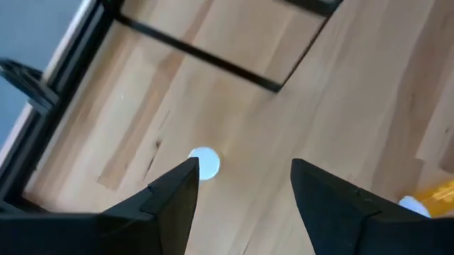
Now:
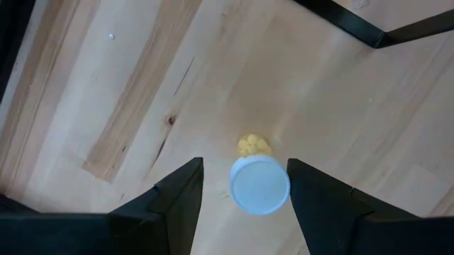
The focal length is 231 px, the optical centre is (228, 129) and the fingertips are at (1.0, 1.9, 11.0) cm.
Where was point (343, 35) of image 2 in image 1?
[258, 88]
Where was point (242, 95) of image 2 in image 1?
[201, 126]
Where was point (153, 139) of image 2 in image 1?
[145, 158]
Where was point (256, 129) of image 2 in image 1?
[212, 147]
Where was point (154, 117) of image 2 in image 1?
[147, 143]
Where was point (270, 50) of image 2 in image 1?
[216, 99]
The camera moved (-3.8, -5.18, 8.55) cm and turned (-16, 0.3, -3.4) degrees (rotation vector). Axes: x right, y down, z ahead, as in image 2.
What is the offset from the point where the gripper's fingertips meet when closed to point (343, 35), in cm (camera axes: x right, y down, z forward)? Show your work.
Same point in image 1: (258, 88)
Lens distortion: small
With the camera's turn undone = (258, 88) rotated by (16, -0.3, 3.4) degrees = (264, 18)
Shift in x = 264 - 343 = -79 px
Pixels from centre = 264 - 228 = 36 px
Depth = (focal length * move right - pixels from centre * move ahead) / shift = (231 * (-3.8) - 36 * 8.55) / (-79) = (-877.8 - 307.8) / (-79) = -1185.6 / (-79) = 15.0 cm
Right of the camera = (x - centre x) * depth / focal length = (343 - 228) * 15.0 / 231 = 7.5 cm
Down from the camera = (y - centre y) * depth / focal length = (35 - 129) * 15.0 / 231 = -6.1 cm
Offset = (right, down, depth) - fingertips = (7.5, -6.1, 15.0) - (1.0, 1.9, 11.0) = (6.5, -8.0, 4.0) cm
Between the fingers? no
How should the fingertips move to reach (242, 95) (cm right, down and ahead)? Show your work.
Same point in image 1: (201, 126)
Lens distortion: small
With the camera's turn undone = (201, 126) rotated by (16, -0.3, 3.4) degrees = (201, 58)
Shift in x = 201 - 242 = -41 px
Pixels from centre = 201 - 228 = -27 px
Depth = (focal length * move right - pixels from centre * move ahead) / shift = (231 * (-3.8) - (-27) * 8.55) / (-41) = (-877.8 - (-230.85)) / (-41) = -646.95 / (-41) = 15.8 cm
Right of the camera = (x - centre x) * depth / focal length = (242 - 228) * 15.8 / 231 = 1.0 cm
Down from the camera = (y - centre y) * depth / focal length = (95 - 129) * 15.8 / 231 = -2.3 cm
Offset = (right, down, depth) - fingertips = (1.0, -2.3, 15.8) - (1.0, 1.9, 11.0) = (0.0, -4.2, 4.8) cm
Between the fingers? no
